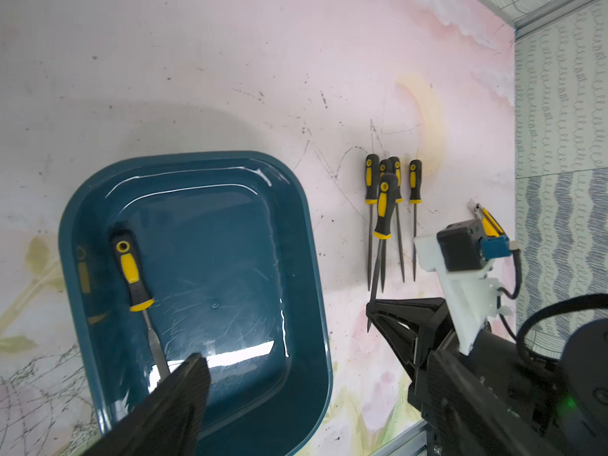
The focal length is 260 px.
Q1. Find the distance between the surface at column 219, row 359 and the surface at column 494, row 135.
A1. 62.6 cm

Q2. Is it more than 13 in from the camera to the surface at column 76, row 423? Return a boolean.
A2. false

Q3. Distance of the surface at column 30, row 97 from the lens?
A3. 19.4 cm

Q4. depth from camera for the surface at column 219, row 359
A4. 25.8 cm

